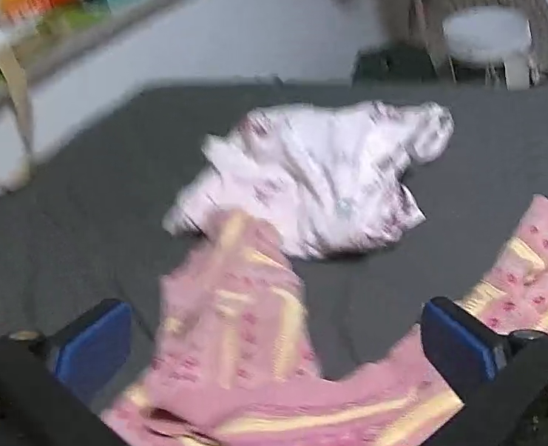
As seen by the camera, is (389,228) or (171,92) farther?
(171,92)

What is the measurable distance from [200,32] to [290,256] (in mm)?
825

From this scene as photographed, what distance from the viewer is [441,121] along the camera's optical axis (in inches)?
22.87

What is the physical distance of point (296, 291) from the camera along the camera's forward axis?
0.467 m

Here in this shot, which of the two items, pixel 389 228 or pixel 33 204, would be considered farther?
pixel 33 204

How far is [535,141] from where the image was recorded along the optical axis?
1.797ft

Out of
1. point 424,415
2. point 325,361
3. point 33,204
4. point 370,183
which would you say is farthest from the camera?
point 33,204

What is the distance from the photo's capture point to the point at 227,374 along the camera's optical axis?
0.408 metres

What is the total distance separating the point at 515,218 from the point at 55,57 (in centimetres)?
79.3

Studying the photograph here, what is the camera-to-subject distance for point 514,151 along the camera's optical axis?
54.7 centimetres

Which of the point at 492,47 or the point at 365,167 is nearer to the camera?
the point at 365,167

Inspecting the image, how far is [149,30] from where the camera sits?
42.20 inches

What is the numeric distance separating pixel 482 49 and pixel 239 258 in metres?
1.112

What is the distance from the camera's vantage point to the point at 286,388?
383 millimetres

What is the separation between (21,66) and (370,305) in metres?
0.730

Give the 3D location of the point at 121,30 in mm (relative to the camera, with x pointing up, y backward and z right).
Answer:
(381, -1018, -306)

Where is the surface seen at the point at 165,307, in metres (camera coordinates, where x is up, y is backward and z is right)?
(-0.084, -0.528, -0.106)

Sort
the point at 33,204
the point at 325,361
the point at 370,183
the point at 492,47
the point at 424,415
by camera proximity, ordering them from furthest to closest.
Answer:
the point at 492,47 > the point at 33,204 > the point at 370,183 > the point at 325,361 > the point at 424,415

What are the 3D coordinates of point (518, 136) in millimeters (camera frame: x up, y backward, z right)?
(93, -565, 273)

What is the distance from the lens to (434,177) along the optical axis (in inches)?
21.97

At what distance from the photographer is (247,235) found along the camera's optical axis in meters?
0.533

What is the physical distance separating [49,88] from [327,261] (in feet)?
2.220

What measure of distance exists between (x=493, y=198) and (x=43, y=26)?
84.6 cm
